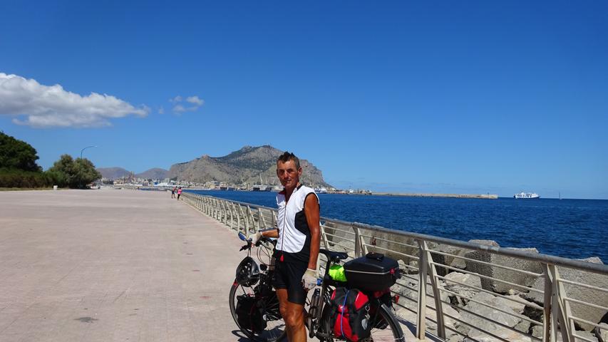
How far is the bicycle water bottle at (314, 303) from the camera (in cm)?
413.7
